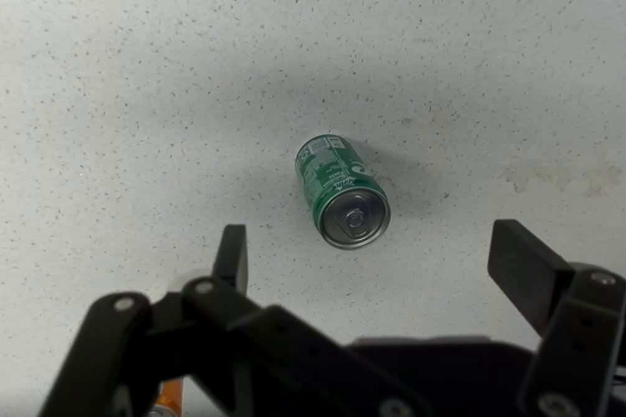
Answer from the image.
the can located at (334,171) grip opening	5.1 centimetres
